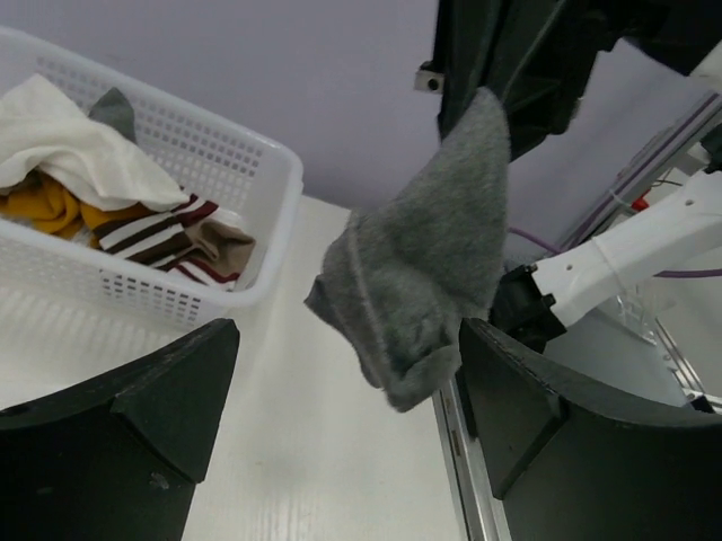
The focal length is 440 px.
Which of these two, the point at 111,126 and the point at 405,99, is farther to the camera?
the point at 405,99

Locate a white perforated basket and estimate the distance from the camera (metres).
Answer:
(214, 141), 0.522 metres

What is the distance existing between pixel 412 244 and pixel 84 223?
42.9 centimetres

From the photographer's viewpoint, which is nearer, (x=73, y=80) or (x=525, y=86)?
(x=525, y=86)

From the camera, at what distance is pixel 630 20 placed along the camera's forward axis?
23.4 centimetres

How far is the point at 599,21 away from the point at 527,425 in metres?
0.18

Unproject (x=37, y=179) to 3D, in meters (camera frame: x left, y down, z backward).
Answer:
(0.320, -0.095, -0.428)

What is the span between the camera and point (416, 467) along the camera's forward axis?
44.2 cm

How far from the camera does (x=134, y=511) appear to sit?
0.08 meters

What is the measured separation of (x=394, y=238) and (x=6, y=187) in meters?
0.44

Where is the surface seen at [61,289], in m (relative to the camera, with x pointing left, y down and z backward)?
(0.267, 0.011, -0.385)

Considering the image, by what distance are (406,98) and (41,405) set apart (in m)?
0.63

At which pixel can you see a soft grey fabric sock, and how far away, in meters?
[429, 259], 0.149 meters

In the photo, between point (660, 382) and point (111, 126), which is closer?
point (111, 126)

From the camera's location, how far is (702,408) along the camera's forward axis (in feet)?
2.41

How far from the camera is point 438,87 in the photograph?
21.5 centimetres

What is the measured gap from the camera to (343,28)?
0.56 meters

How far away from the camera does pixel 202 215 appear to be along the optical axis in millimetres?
512

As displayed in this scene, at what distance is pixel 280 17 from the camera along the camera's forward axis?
0.55 meters
